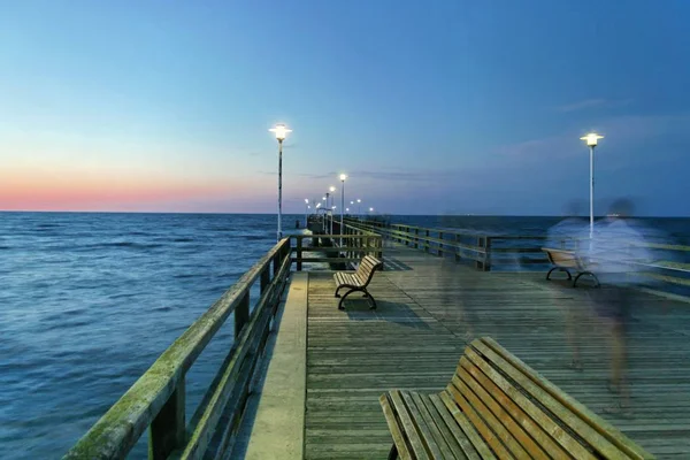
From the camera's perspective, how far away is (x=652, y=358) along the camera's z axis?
477cm

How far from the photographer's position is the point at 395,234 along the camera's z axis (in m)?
23.1

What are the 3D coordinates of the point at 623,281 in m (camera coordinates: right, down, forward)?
(6.47, 1.19, 10.38)

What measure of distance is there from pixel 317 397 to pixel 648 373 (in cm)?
320

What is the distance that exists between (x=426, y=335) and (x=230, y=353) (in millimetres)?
3020

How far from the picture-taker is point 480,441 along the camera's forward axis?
2070mm

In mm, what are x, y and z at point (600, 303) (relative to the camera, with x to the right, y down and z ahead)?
(4426, 1263, 7738)

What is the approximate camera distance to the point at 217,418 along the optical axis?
2406 mm

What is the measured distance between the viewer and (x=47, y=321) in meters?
13.7

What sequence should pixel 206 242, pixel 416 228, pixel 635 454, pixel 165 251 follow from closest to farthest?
pixel 635 454 → pixel 416 228 → pixel 165 251 → pixel 206 242

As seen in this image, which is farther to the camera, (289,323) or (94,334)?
(94,334)

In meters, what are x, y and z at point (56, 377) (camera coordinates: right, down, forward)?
(-5.38, 2.76, 8.36)

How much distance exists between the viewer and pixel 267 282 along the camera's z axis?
614 cm

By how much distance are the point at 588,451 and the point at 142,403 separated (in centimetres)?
138

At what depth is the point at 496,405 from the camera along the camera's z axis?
2016 millimetres

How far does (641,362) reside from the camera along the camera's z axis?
15.1 feet

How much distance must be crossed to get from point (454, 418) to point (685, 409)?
2380 mm

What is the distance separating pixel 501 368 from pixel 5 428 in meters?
7.40

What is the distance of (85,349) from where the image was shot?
10.2 meters

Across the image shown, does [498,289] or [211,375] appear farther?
[498,289]

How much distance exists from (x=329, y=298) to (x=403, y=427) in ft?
18.5

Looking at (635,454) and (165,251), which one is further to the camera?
(165,251)

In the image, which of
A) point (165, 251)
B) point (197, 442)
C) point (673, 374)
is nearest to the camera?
point (197, 442)
